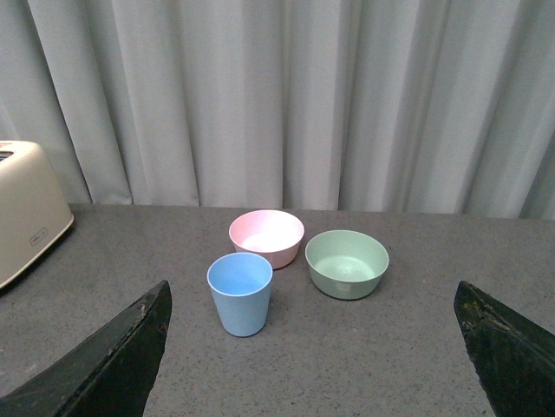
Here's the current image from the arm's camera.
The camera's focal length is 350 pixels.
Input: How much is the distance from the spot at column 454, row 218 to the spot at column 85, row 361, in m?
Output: 0.720 metres
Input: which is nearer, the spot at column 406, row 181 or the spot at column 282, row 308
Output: The spot at column 282, row 308
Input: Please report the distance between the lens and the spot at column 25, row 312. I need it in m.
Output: 0.467 metres
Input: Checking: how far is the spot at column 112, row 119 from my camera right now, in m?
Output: 0.645 metres
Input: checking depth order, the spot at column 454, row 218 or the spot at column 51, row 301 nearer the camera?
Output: The spot at column 51, row 301
